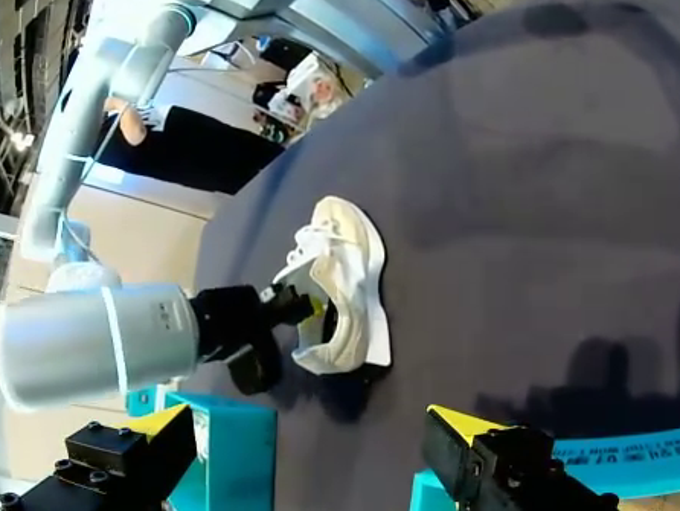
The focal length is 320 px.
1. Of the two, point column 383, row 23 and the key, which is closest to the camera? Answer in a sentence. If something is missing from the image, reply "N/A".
N/A
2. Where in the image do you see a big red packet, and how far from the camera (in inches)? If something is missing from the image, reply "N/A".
N/A
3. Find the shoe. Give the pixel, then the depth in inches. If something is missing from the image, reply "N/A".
column 346, row 289, 16 inches
